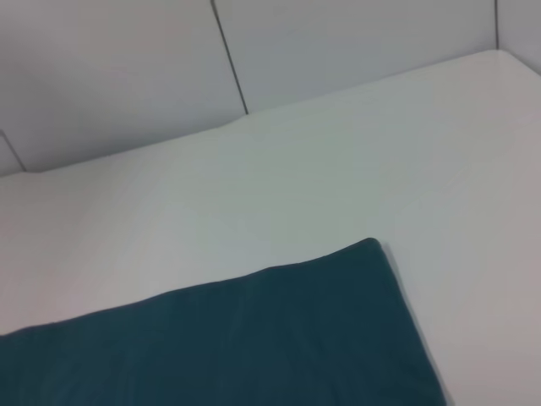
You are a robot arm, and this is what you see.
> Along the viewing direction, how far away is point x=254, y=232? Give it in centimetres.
56.5 cm
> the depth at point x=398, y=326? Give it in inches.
15.8 in
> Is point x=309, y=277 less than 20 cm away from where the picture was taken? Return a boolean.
False
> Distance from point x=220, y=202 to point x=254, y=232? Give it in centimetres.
9.3 cm
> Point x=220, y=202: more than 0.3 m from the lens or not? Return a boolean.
True
